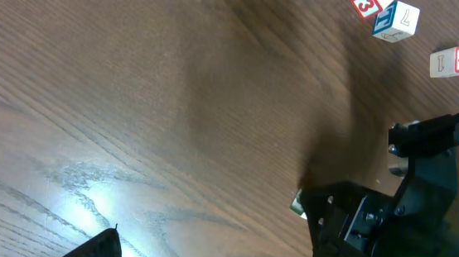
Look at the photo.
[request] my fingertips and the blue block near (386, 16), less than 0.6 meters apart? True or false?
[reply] true
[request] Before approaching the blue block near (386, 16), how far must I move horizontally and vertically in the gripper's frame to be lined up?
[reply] 0.187 meters to the right / 0.076 meters up
